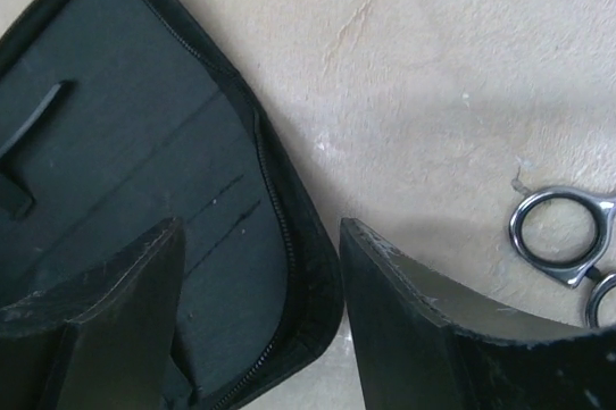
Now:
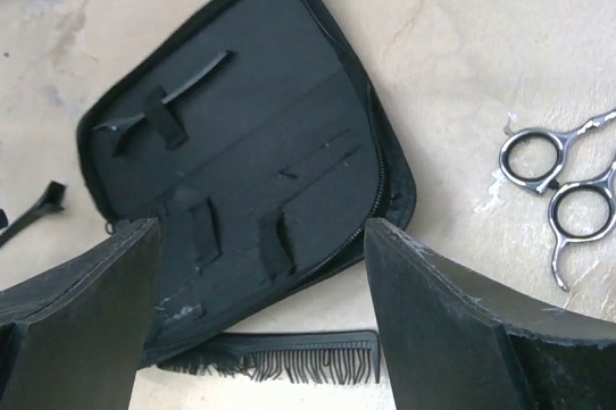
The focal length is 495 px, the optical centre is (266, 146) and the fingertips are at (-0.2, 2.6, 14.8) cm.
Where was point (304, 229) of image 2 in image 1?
[201, 330]
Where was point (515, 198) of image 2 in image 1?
[532, 285]
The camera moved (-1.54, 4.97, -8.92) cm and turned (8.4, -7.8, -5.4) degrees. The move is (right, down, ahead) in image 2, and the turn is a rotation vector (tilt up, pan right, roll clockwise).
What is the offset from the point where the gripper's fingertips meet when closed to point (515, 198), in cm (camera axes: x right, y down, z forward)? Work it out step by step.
Same point in image 1: (532, 285)
Lens distortion: small
Corrected for the turn = (532, 285) rotated by (-8.4, 7.8, 5.4) degrees = (626, 417)
Parallax in y = 417 - 198 = 219 px
Pixels from centre = 417 - 146 = 271 px
Depth = (focal length * move down - pixels from centre * move ahead) / parallax = (495 * 4.97 - 271 * (-8.92)) / 219 = (2460.15 - (-2417.32)) / 219 = 4877.47 / 219 = 22.3 cm
Right of the camera = (x - centre x) * depth / focal length = (515 - 266) * 22.3 / 495 = 11.2 cm
Down from the camera = (y - centre y) * depth / focal length = (198 - 146) * 22.3 / 495 = 2.3 cm
Offset = (right, down, depth) - fingertips = (11.2, 2.3, 22.3) - (-0.2, 2.6, 14.8) = (11.4, -0.3, 7.5) cm
If I closed now, would that point be between the fingertips? no
